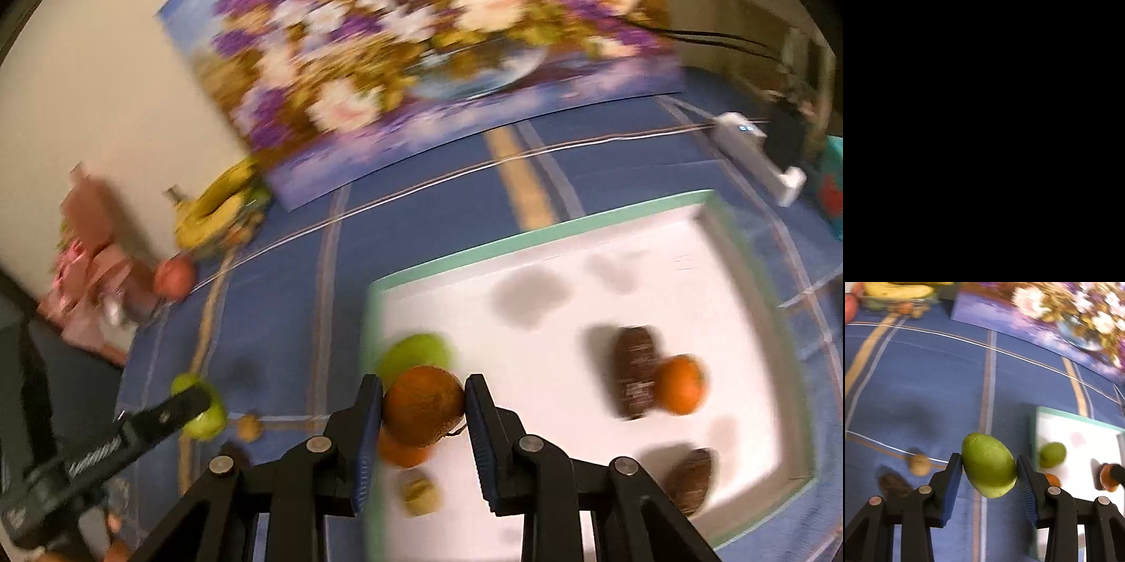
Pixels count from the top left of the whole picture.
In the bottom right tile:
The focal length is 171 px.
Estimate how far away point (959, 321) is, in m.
0.334
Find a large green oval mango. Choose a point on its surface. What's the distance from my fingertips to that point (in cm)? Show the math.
Where the fingertips would meet: at (986, 456), depth ≈ 13.1 cm
Large green oval mango: at (988, 465), depth ≈ 10.4 cm
Ahead = object depth - fingertip depth = 10.4 - 13.1 = -2.7 cm
Right of the fingertips ≈ 0.1 cm
Down from the fingertips ≈ -0.1 cm
Distance = √(ahead² + right² + down²) = √((-2.7)² + 0.1² + (-0.1)²) = 2.7 cm
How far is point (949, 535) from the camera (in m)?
0.162
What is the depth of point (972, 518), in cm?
18.1
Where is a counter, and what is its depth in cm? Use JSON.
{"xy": [929, 373], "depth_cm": 25.1}
